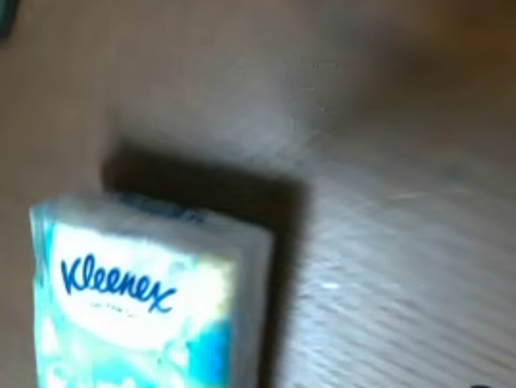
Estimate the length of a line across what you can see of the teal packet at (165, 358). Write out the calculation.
Actual span ≈ 5.5 cm
Edge pixels: (35, 345), (258, 368)
Span in pixels = √((258 − 35)² + (368 − 345)²) = 224 px
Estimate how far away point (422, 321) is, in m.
0.14
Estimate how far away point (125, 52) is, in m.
0.15
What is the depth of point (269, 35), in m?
0.14
